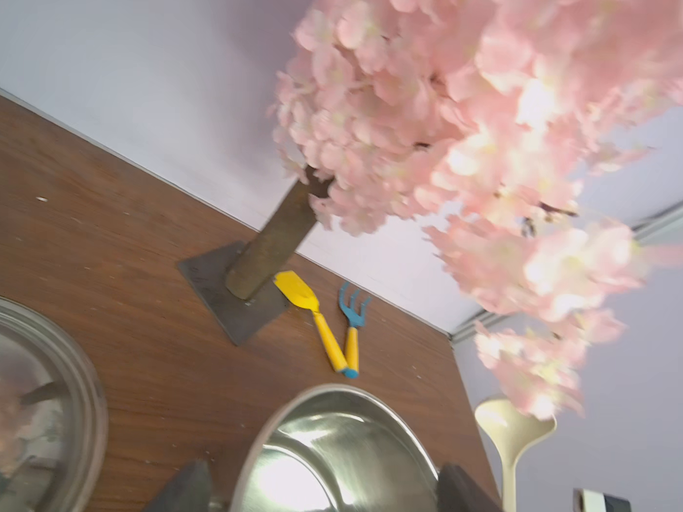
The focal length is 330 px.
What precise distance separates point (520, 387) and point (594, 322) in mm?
59

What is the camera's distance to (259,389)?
18.45 inches

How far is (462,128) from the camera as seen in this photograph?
7.86 inches

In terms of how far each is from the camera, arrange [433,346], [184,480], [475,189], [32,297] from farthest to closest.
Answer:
1. [433,346]
2. [32,297]
3. [475,189]
4. [184,480]

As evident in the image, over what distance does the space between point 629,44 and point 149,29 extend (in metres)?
0.52

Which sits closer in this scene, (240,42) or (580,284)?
(580,284)

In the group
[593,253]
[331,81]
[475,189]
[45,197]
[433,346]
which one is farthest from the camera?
[433,346]

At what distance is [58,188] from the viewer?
442 mm

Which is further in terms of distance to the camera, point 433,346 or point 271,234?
point 433,346

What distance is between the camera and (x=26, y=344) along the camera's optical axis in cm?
30.9

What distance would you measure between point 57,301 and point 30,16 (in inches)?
13.80

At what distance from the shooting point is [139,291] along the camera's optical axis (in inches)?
16.99

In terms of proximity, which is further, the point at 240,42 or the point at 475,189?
the point at 240,42

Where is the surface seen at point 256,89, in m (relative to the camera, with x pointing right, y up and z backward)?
(-0.135, 0.241, -0.514)

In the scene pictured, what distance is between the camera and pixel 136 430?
33.5 cm

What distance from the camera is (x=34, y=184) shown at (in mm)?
423

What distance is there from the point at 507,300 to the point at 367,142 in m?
0.15

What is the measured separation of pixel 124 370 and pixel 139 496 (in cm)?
12.7

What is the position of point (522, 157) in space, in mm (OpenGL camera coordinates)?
(100, 51, -193)

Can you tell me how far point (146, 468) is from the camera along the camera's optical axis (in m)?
0.32

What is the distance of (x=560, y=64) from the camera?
172mm

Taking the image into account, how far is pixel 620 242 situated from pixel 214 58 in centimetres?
52.0

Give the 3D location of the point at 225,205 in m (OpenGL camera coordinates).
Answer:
(-0.229, 0.090, -0.629)
